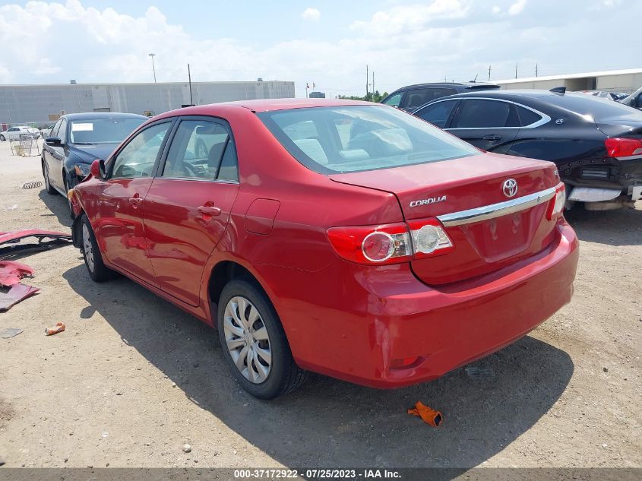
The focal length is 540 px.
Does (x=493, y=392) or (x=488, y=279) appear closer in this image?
(x=488, y=279)

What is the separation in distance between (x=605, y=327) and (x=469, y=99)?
4.36 metres

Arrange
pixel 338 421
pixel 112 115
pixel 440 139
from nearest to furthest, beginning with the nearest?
pixel 338 421
pixel 440 139
pixel 112 115

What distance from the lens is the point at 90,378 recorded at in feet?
11.6

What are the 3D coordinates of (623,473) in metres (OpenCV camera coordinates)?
(1.35, 1.04, 2.40)

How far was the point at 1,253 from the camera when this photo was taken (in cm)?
650

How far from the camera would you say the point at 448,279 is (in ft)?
8.17

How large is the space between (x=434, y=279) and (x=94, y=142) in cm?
794

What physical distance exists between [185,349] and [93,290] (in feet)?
6.10

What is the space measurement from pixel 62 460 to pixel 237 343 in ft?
3.51

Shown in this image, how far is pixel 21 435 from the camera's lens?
2.97m

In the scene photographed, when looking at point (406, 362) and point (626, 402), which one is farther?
point (626, 402)

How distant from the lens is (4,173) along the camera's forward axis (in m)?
16.7

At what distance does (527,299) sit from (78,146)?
7961mm

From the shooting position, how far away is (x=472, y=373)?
10.8 feet

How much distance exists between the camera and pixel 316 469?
255cm

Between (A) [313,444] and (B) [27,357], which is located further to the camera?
(B) [27,357]

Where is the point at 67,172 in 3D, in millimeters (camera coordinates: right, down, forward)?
(-3983, -1061, 8422)

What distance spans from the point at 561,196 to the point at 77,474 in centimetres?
298

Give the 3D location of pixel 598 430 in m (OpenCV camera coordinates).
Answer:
(1.40, 0.96, 2.71)

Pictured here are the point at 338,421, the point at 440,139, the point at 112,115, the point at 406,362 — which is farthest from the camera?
the point at 112,115

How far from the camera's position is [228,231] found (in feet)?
9.91

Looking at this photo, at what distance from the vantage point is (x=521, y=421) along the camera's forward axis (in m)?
2.81
